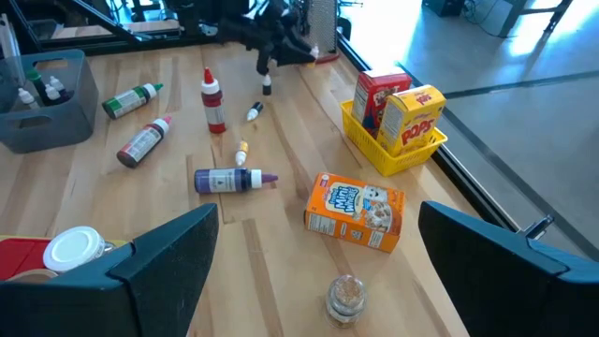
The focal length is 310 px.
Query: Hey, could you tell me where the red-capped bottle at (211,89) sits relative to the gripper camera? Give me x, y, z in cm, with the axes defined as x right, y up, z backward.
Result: [-13.9, 12.2, -48.9]
